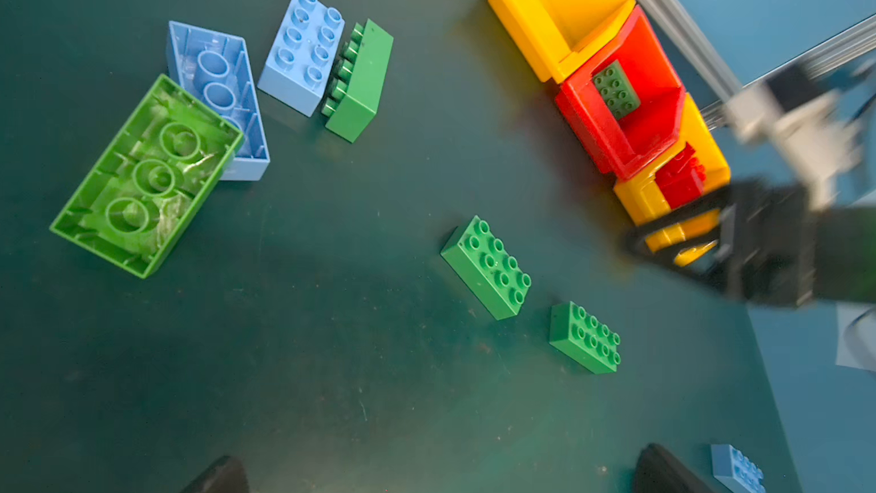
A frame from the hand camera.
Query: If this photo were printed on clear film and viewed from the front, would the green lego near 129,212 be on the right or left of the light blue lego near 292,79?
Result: left
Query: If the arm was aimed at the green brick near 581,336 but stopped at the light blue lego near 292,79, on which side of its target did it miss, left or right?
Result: left
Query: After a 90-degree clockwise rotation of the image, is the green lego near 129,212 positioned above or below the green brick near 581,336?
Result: above
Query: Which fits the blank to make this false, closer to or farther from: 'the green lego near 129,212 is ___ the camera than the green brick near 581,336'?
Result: farther from
